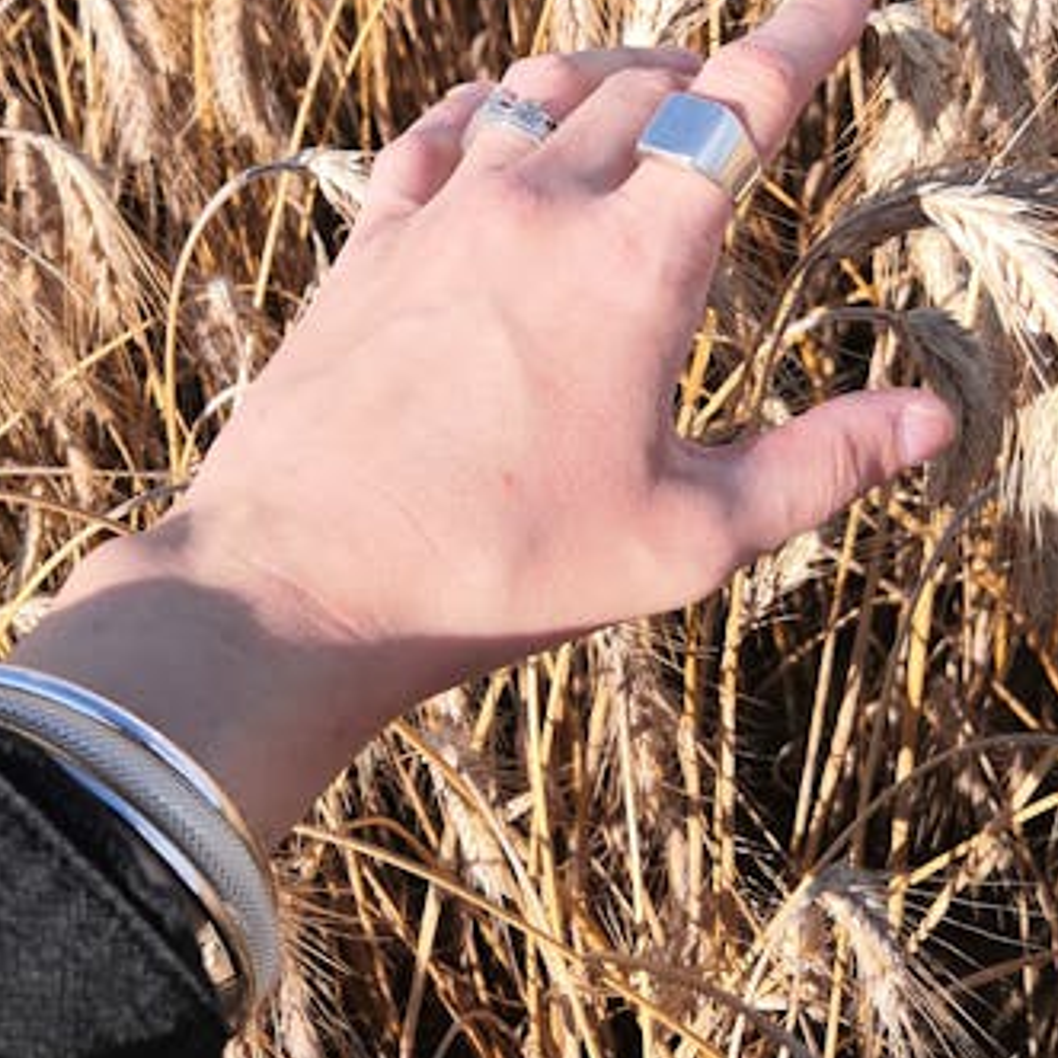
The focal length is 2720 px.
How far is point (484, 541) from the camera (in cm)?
46.9
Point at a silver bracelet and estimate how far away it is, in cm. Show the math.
Location: (145, 810)
Endpoints: (4, 663), (279, 970)
Size in the image = √((279 − 4)² + (970 − 663)²) = 412 px
Actual size ≈ 6.3 cm
Distance from the camera = focal length × actual size ÷ size in the image = 2720 × 6.3 ÷ 412 = 41.6 cm
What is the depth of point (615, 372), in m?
0.482
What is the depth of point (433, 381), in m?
0.487
